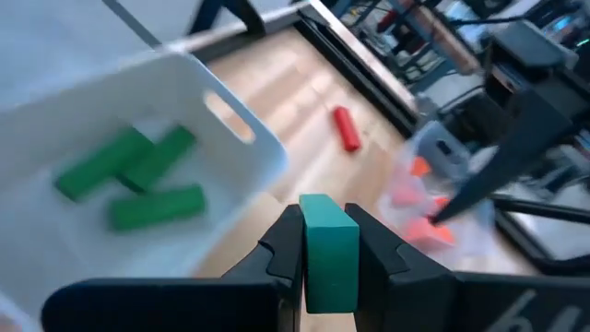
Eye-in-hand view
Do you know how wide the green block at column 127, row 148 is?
0.9 inches
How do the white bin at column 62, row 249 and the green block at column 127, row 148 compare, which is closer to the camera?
The white bin
